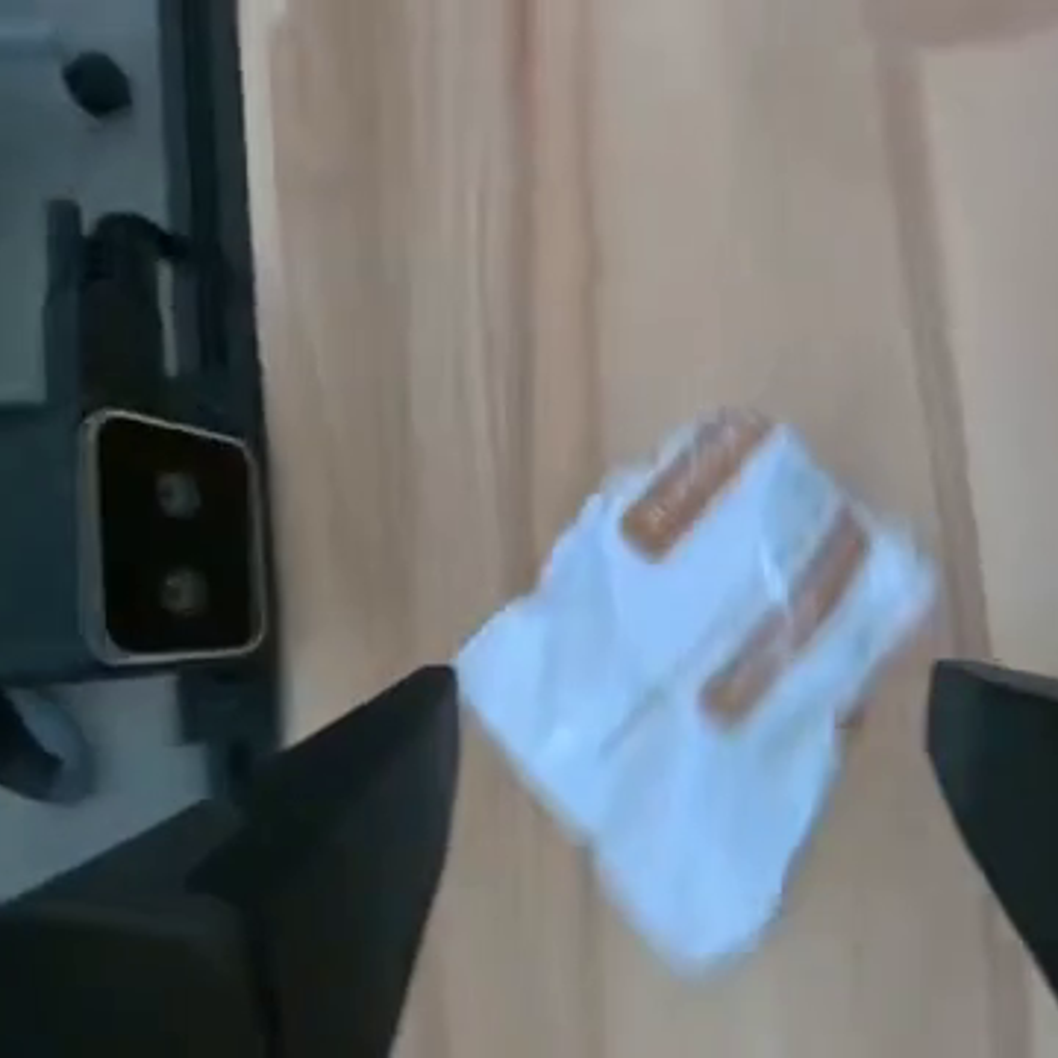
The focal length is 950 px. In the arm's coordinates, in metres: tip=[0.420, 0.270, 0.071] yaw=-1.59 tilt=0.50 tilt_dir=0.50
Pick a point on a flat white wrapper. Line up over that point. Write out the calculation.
Flat white wrapper: pixel (706, 662)
Where the gripper would land: (747, 667)
Gap right in the picture ~ -0.007 m
Gap up in the picture ~ 0.001 m
Picture right, in the arm's axes = (cos(yaw), sin(yaw)) = (cos(-1.59), sin(-1.59)) = (-0.019, -1.000)
Picture up, in the arm's axes = (-sin(yaw), cos(yaw)) = (1.000, -0.019)
Move = gap right * picture right + gap up * picture up = -0.007 * (-0.019, -1.000) + 0.001 * (1.000, -0.019) = (0.001, 0.007) m
Goal = tip + move = (0.420, 0.270) + (0.001, 0.007) = (0.421, 0.277) m
Length of the move = sqrt(0.001**2 + 0.007**2) = 0.007 m
Lined up already (within 0.02 m)? 0.007 < 0.02, so yes
